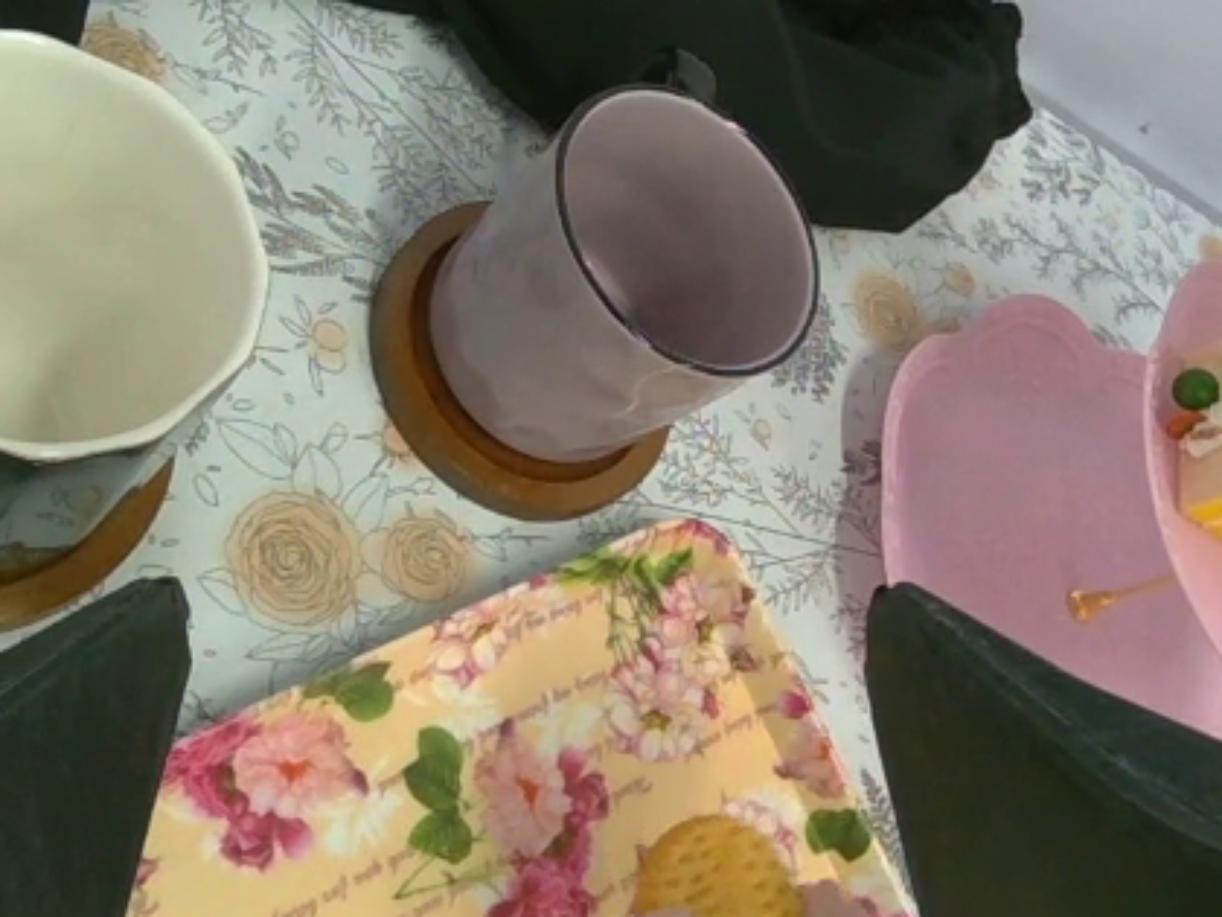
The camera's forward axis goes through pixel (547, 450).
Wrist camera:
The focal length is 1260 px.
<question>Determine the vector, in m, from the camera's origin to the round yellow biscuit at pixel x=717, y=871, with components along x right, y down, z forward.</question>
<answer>(0.052, 0.130, 0.385)</answer>
